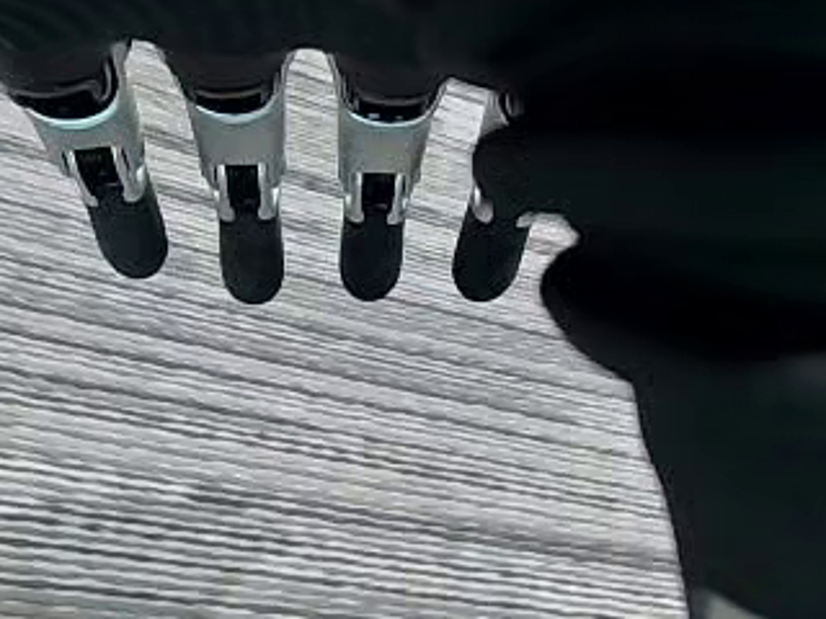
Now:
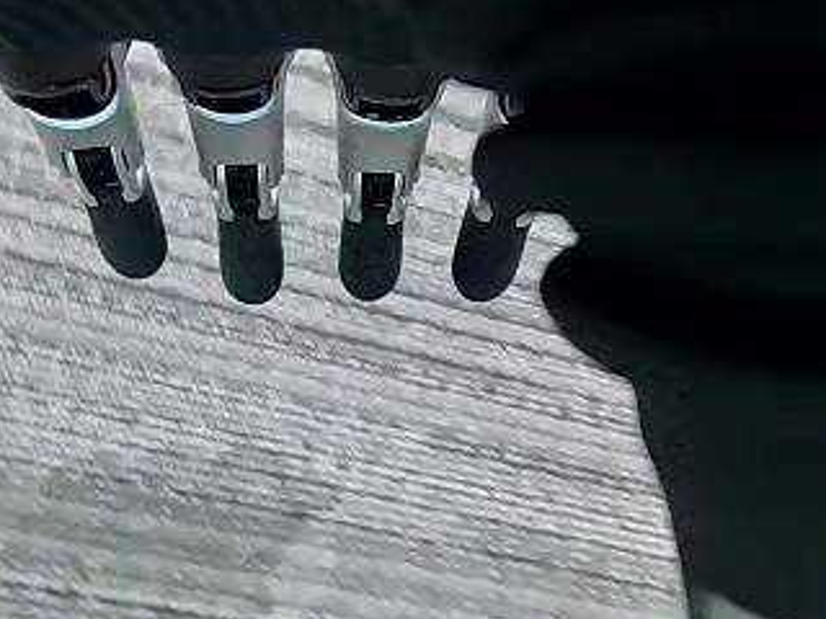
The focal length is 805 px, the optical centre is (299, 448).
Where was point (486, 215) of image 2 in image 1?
on the gripper
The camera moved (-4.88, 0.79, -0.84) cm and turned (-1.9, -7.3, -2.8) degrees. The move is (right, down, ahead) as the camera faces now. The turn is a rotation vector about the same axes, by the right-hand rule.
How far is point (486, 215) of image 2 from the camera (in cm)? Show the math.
Match in image 1: it moves with the camera, so can't triangulate
Depth ≈ 16.2 cm
